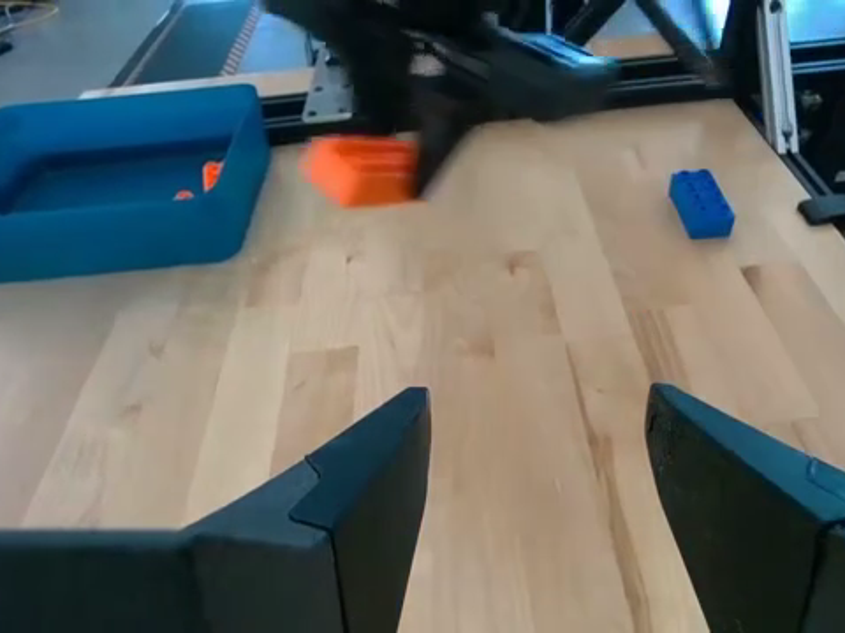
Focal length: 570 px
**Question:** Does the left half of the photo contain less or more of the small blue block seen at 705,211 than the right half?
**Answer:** Less

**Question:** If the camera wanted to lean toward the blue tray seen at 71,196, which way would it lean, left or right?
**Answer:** Left

